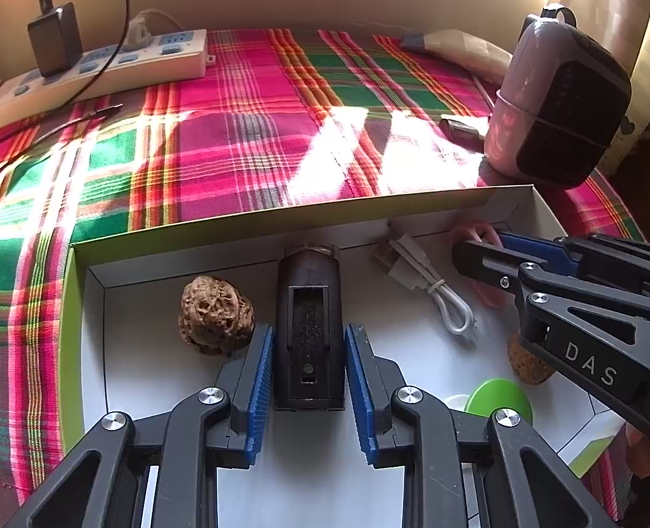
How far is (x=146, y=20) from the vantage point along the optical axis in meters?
0.23

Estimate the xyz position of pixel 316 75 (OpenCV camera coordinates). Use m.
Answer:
(-0.006, -0.172, 0.262)

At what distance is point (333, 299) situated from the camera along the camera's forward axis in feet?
0.39

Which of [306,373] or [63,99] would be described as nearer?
[306,373]

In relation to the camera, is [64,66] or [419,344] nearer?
[419,344]

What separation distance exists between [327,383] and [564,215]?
0.797 feet

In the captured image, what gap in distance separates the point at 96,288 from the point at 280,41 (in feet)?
1.06

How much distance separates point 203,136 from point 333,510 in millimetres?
216

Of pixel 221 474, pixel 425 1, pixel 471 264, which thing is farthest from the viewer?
pixel 425 1

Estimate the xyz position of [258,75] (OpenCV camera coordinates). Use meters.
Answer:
(-0.057, -0.166, 0.248)

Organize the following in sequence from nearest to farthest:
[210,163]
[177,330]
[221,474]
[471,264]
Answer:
[221,474] → [177,330] → [471,264] → [210,163]

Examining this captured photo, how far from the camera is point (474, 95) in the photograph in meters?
0.30

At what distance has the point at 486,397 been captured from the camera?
99 millimetres

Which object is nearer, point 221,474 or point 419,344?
point 221,474

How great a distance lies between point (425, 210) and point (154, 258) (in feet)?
0.41

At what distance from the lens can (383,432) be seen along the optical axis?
0.07 metres

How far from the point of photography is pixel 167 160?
17.4 centimetres

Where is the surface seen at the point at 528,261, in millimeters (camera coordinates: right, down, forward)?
(87, 0, 119)

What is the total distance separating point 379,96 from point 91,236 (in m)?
0.25

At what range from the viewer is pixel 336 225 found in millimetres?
140

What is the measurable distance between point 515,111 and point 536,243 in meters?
0.10

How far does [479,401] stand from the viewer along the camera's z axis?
9.8 centimetres

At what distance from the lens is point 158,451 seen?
0.06 meters
